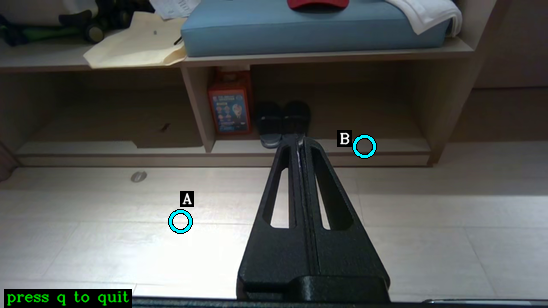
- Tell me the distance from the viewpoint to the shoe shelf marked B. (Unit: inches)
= 39.7
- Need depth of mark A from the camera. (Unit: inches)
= 35.7
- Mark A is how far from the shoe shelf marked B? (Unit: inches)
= 27.0
